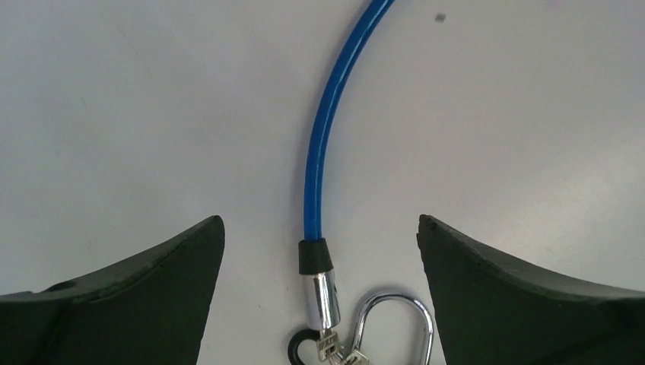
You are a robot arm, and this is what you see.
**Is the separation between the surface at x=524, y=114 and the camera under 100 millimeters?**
no

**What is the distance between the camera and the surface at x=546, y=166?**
219 millimeters

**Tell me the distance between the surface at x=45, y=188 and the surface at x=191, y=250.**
253 millimeters

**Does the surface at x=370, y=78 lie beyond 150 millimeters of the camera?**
yes

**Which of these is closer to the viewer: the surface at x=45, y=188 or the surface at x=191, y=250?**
the surface at x=191, y=250

